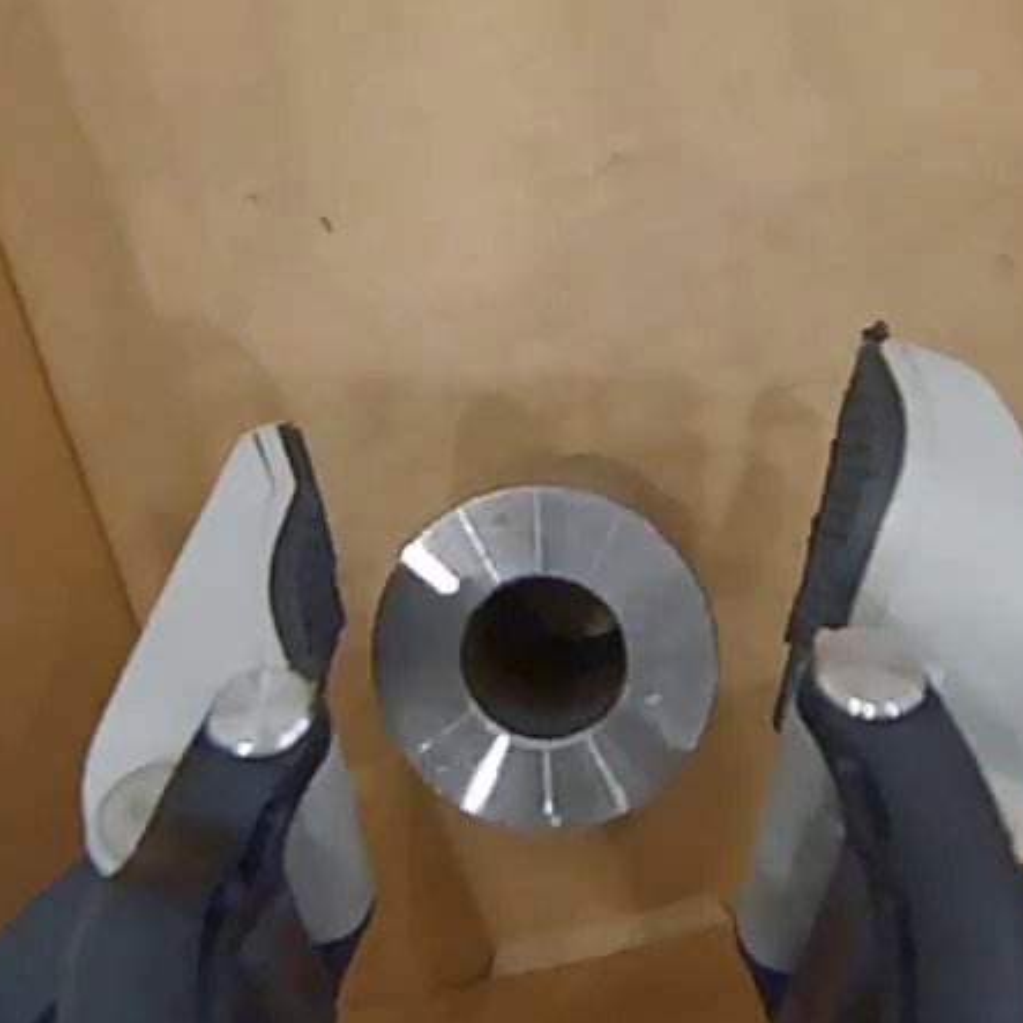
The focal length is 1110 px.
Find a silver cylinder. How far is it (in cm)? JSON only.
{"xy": [546, 640], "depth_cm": 11.6}
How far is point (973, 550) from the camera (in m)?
0.100
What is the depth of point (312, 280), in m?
0.167
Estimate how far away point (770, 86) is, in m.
0.162
